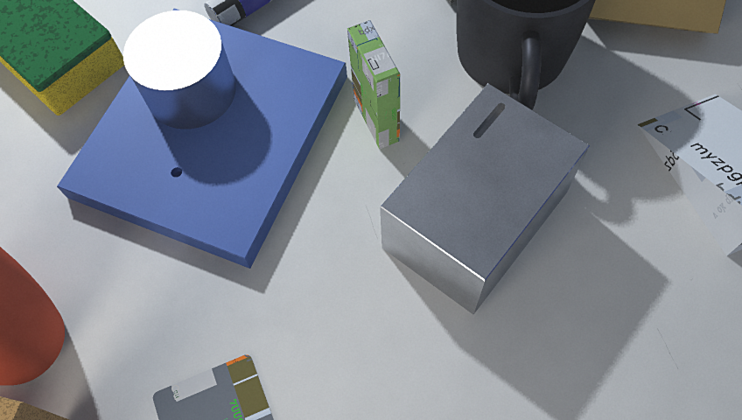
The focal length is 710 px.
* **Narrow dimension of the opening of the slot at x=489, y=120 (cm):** 0.4
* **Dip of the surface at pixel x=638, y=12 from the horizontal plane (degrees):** 40
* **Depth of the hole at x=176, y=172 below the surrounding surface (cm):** 0.5
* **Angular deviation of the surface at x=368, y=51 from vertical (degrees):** 90
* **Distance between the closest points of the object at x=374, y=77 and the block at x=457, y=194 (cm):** 3.4
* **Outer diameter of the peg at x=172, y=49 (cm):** 5.4
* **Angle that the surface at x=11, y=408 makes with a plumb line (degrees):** 89
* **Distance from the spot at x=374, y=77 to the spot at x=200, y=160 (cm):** 11.6
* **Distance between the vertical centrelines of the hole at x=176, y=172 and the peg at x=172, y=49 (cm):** 5.6
